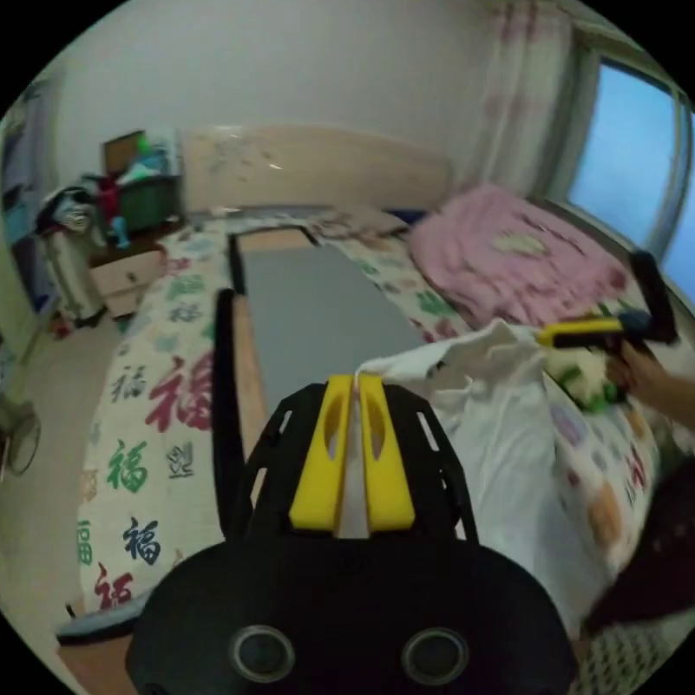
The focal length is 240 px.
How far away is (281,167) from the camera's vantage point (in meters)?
1.652

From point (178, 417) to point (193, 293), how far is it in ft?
2.023

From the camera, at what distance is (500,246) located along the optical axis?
3.343 feet

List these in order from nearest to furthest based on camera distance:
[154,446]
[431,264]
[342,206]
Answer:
1. [154,446]
2. [431,264]
3. [342,206]

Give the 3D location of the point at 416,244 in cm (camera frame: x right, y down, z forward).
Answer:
(40.9, -62.3, 136.0)

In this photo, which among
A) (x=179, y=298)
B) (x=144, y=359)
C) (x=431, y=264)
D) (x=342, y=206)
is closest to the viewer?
(x=144, y=359)

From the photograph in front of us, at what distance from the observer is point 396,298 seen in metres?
1.035

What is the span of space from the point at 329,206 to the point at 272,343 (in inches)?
64.08

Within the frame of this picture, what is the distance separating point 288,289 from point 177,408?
62.1 cm

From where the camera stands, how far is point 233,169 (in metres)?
1.547

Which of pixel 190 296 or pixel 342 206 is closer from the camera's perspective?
pixel 190 296

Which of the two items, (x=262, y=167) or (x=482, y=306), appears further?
(x=262, y=167)

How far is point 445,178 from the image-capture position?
6.828 ft

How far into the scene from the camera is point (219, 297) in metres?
0.874

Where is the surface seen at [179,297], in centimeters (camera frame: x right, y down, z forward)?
(-71.2, -22.8, 88.4)

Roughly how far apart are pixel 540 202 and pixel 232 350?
229.1 cm

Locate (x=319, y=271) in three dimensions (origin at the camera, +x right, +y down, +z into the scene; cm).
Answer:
(-13.1, -36.0, 111.9)

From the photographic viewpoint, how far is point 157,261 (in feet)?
4.173

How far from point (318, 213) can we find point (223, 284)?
1.102 meters

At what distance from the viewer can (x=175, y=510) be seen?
0.350 meters

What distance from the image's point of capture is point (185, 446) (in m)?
0.453

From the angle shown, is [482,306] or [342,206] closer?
[482,306]

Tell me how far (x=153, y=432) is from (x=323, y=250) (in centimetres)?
118.3
